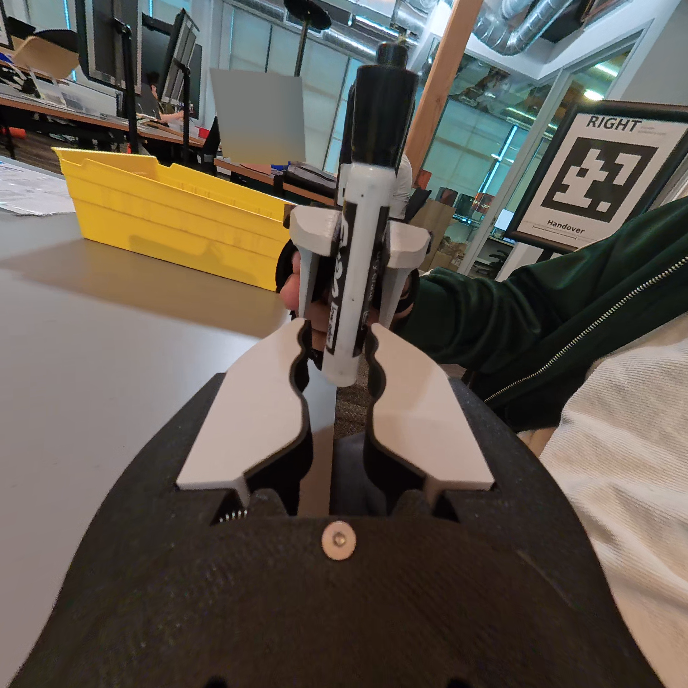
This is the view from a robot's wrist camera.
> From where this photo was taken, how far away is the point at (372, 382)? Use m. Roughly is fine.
About 0.10 m.
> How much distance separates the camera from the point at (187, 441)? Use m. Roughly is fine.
About 0.07 m.
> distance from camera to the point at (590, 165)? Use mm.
About 667 mm.
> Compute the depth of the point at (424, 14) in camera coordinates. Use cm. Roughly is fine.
About 370 cm.
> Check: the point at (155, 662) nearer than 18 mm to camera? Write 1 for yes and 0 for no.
0
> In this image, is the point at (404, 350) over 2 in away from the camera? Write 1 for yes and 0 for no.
1
